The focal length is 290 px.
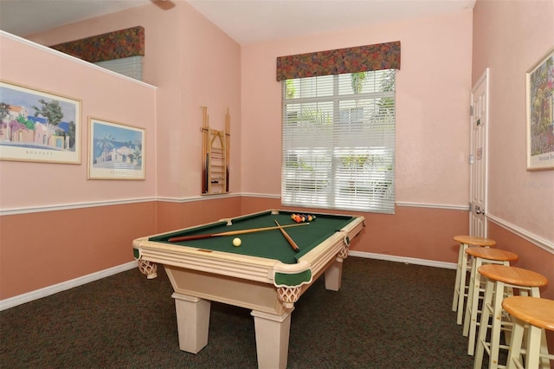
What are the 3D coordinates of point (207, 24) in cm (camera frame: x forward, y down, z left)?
(407, -221, 96)

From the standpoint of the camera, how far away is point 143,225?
12.2 feet

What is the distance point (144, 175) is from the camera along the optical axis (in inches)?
146

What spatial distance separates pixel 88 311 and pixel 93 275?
0.81m

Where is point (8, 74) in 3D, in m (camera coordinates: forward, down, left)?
(2.48, -0.92, 2.26)

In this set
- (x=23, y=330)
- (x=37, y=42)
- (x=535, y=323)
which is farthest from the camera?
(x=37, y=42)

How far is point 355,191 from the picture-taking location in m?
4.28

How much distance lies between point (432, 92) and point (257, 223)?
2.93 metres

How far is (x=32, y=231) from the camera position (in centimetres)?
270

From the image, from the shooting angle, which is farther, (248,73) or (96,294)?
(248,73)

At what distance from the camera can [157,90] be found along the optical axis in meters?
3.78

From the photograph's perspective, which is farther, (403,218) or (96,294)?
(403,218)

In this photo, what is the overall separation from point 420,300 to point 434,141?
2100 millimetres

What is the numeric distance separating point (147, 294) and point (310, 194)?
2.64m

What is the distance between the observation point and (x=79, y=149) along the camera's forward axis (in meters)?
3.02

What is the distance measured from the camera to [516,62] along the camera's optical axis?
7.34 ft

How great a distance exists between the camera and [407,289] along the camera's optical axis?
3.07 m

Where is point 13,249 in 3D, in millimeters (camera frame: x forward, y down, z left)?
(2568, 570, 2299)

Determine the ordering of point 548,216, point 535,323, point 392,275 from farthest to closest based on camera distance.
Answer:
point 392,275
point 548,216
point 535,323

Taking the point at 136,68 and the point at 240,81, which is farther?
the point at 240,81

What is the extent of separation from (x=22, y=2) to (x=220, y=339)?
4671 mm

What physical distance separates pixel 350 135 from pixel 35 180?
12.1 ft

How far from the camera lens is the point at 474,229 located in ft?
11.3
